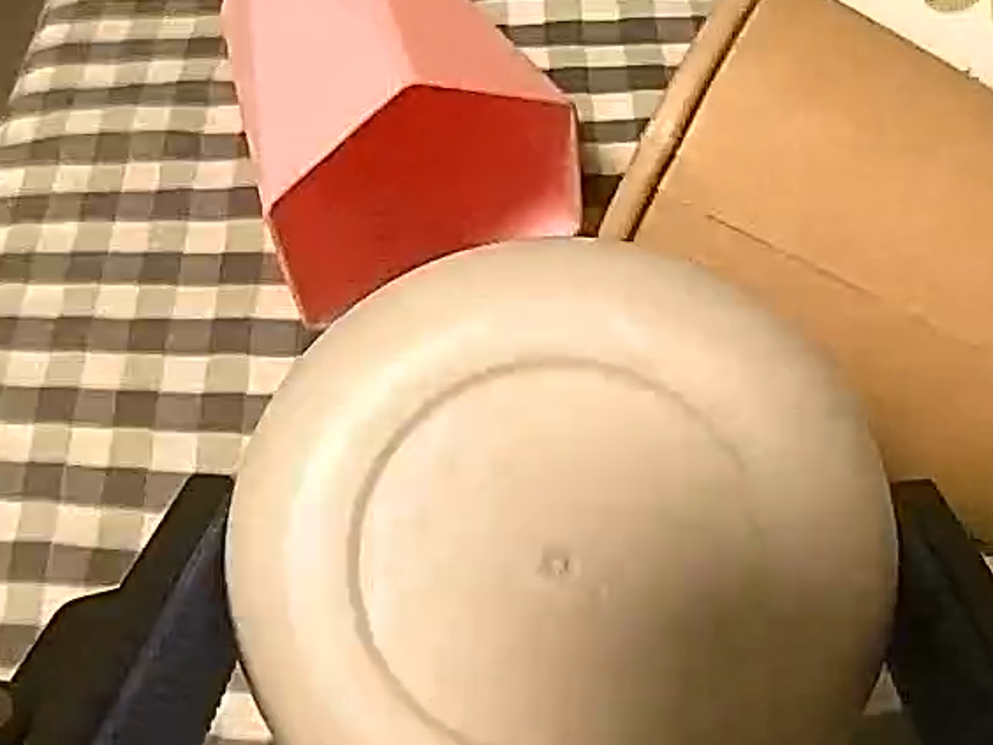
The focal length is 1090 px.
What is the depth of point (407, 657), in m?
0.085
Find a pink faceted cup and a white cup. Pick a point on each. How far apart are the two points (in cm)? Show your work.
Pink faceted cup: at (389, 104), depth: about 18.5 cm
White cup: at (559, 559), depth: about 8.9 cm
Offset across the image: about 5.6 cm
Depth offset = 18.5 - 8.9 = 9.6 cm
Total distance = sqrt(offset across the image^2 + depth offset^2) = sqrt(5.6^2 + 9.6^2) = 11.1 cm
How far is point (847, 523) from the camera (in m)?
0.093
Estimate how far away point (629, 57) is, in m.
0.283
